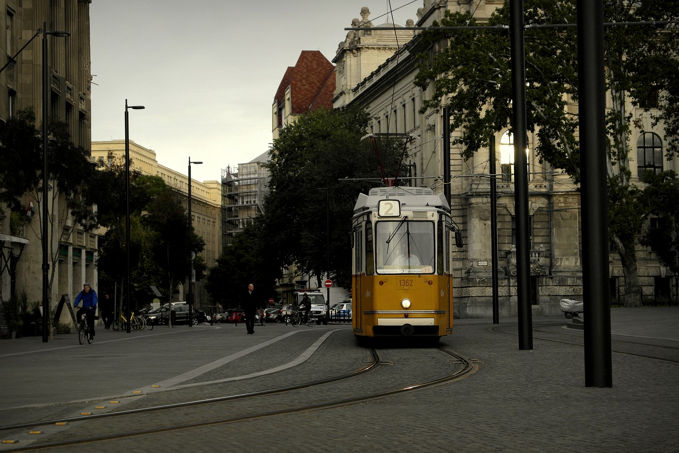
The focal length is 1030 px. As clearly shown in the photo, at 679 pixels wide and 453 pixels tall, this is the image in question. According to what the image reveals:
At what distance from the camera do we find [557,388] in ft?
41.0

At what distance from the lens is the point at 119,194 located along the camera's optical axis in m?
44.3

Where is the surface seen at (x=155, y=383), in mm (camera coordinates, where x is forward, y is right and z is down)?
(14055, -2511, 2131)

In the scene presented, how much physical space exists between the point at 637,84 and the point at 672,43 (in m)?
2.50

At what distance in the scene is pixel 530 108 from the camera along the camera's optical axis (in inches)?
1558

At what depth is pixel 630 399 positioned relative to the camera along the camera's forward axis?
36.9ft

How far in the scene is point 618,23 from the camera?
22672 millimetres

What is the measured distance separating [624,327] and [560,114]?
445 inches

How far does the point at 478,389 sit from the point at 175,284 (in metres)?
56.0

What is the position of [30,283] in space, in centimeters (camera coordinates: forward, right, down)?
(4181, -1252, 230)

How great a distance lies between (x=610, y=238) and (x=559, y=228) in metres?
17.3

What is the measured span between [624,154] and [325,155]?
27.4 metres

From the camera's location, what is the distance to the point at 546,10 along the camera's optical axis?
38719mm

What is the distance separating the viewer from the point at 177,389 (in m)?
13.0

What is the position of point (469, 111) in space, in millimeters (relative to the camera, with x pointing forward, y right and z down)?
(39625, 4981, -4400)

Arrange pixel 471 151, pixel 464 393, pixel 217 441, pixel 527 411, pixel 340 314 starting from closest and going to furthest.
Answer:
1. pixel 217 441
2. pixel 527 411
3. pixel 464 393
4. pixel 471 151
5. pixel 340 314

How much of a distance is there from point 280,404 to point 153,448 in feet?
10.1

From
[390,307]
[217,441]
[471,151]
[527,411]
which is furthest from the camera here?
[471,151]

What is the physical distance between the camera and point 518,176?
65.9 feet

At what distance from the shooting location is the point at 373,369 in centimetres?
1619

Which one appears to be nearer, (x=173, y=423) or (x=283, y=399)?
(x=173, y=423)

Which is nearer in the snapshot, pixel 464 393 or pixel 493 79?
pixel 464 393

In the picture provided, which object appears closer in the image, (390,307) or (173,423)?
(173,423)
